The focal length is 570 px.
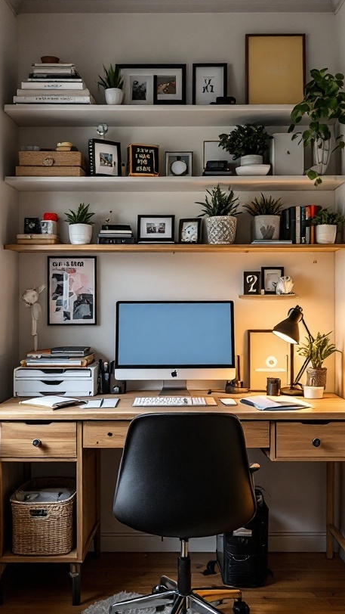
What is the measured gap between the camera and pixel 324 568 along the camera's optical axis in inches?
110

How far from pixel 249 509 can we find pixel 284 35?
2437 millimetres

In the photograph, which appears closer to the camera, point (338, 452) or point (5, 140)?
point (338, 452)

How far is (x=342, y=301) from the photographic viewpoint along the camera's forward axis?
294 centimetres

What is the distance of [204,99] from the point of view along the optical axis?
306 cm

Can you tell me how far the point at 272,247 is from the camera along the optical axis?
9.35 feet

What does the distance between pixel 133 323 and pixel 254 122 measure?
4.02 feet

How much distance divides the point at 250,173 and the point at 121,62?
0.95 meters

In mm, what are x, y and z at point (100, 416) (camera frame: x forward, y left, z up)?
(2409, 309, -466)

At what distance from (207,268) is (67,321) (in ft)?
2.66

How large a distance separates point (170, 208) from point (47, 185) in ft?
2.13

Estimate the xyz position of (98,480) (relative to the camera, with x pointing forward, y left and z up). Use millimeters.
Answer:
(2939, 387, -905)

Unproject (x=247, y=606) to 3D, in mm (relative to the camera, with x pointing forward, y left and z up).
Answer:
(2281, -305, -1220)

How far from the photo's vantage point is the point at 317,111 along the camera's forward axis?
2750 mm

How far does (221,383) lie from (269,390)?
0.33 meters

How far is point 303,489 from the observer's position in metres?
3.04

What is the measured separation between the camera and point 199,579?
2.64m

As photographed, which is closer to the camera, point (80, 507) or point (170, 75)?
point (80, 507)

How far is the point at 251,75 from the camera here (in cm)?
307

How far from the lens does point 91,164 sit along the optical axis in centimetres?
290

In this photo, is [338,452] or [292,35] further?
[292,35]
